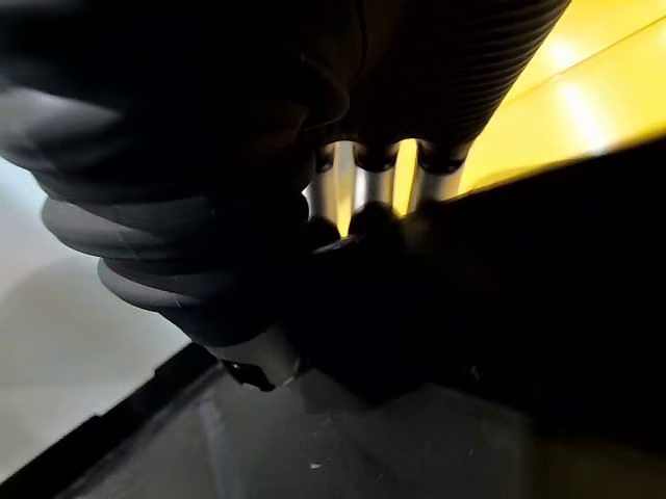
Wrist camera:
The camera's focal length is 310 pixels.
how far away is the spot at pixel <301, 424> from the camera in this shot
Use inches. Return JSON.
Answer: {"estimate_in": 3.5}
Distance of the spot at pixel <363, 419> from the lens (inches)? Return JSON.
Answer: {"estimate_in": 3.1}
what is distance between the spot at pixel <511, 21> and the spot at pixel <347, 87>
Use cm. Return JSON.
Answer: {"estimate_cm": 3.5}
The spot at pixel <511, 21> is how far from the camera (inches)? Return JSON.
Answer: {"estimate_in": 2.5}
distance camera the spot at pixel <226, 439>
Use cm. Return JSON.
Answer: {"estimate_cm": 10.2}
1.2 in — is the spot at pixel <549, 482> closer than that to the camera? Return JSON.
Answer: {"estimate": false}
